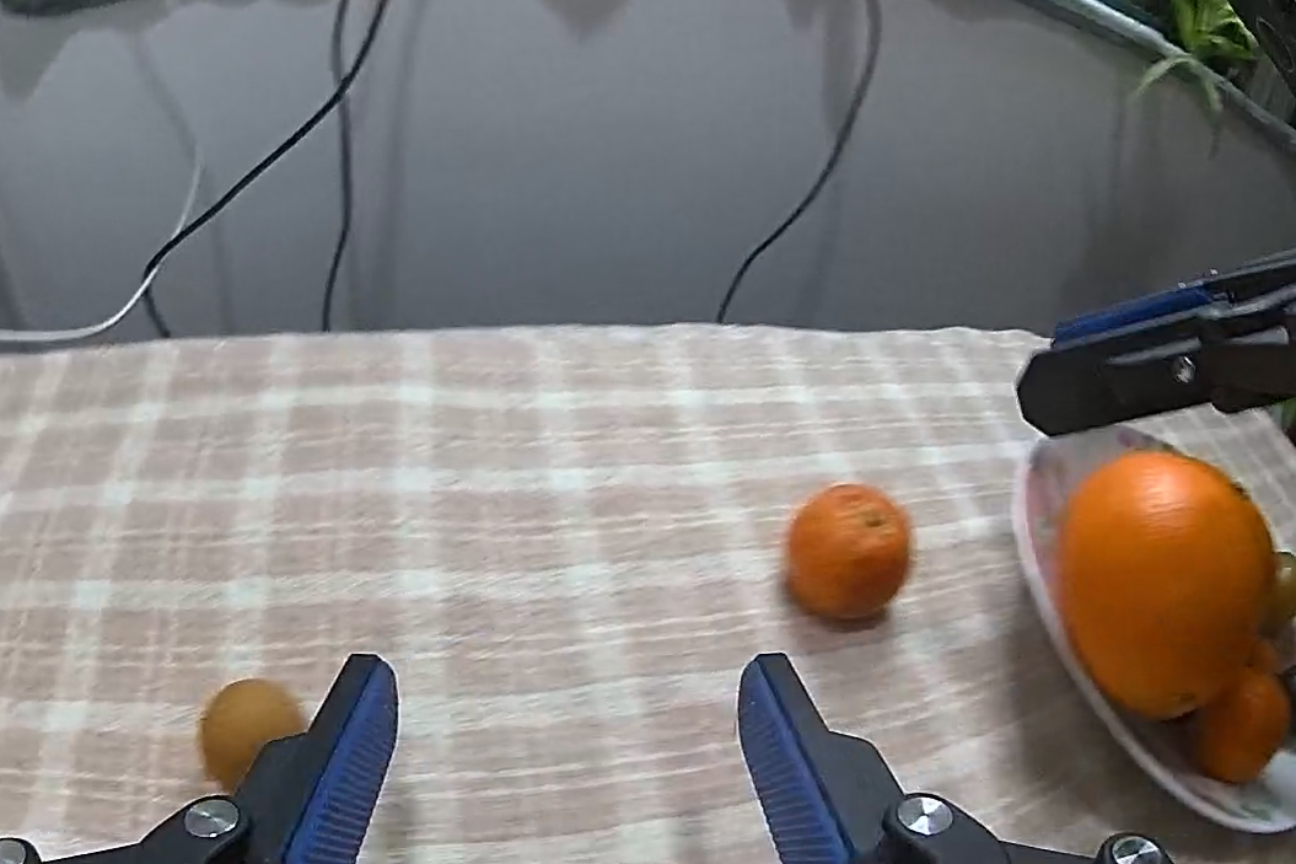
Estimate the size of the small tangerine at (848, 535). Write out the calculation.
Real span ≈ 4.1 cm
Opposite edges: (842, 627), (853, 482)
Span in pixels = √((853 − 842)² + (627 − 482)²) = 145 px
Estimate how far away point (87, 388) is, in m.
0.236
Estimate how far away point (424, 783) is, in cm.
16.3
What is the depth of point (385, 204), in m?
0.401
